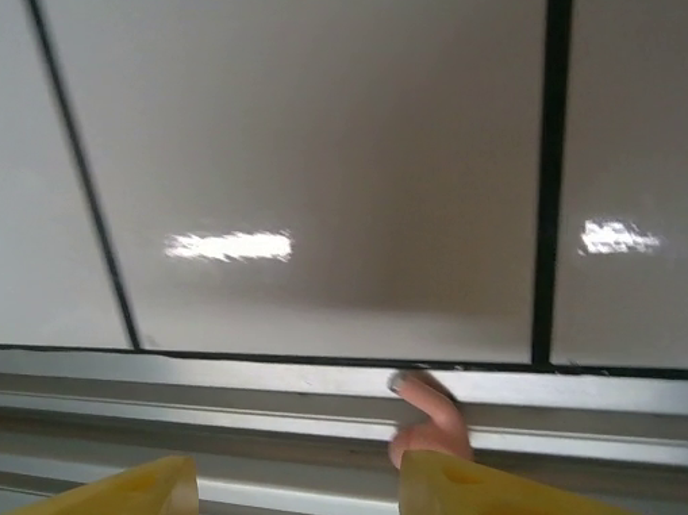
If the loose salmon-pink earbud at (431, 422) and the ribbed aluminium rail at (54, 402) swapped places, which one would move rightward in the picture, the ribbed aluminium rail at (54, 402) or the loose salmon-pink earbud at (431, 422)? the ribbed aluminium rail
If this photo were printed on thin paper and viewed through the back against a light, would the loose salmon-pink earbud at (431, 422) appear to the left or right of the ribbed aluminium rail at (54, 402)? left
